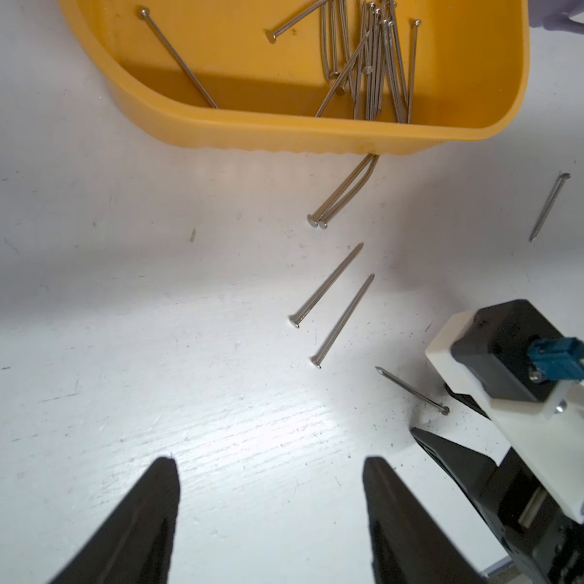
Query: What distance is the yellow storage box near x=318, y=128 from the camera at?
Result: 14.5 centimetres
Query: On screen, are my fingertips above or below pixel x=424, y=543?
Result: above
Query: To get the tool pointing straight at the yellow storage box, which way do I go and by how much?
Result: right: 1.9 centimetres; up: 8.1 centimetres
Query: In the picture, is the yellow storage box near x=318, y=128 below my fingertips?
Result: no
